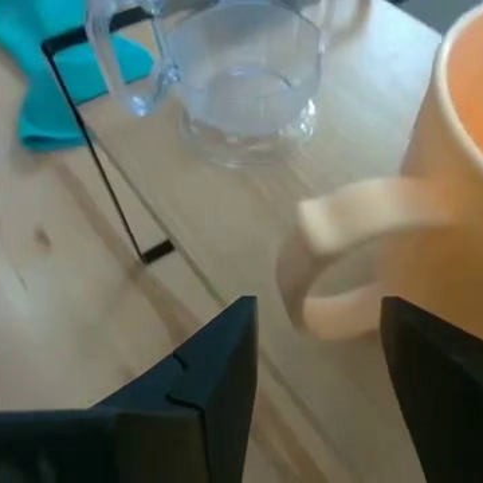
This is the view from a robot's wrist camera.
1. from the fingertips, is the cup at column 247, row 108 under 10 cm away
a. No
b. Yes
a
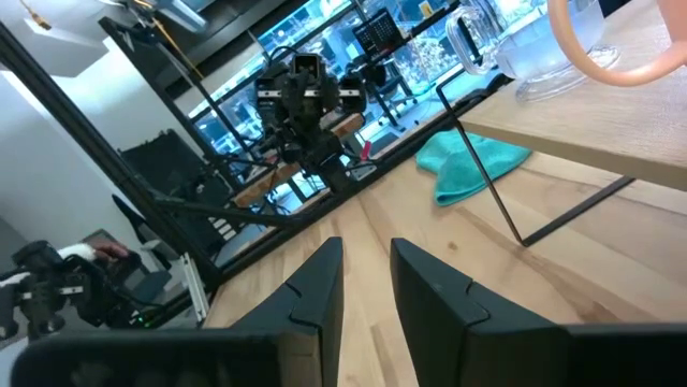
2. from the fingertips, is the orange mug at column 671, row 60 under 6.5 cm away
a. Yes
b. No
b
